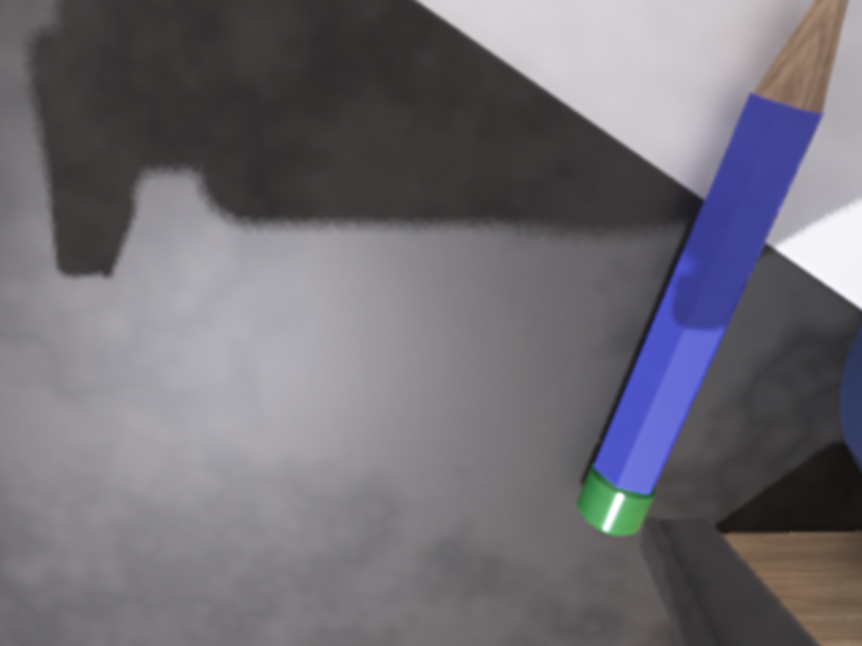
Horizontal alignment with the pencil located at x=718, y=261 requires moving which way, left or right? Right
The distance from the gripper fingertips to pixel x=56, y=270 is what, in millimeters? 63 millimeters
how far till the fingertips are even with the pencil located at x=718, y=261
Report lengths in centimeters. 3.2 centimeters
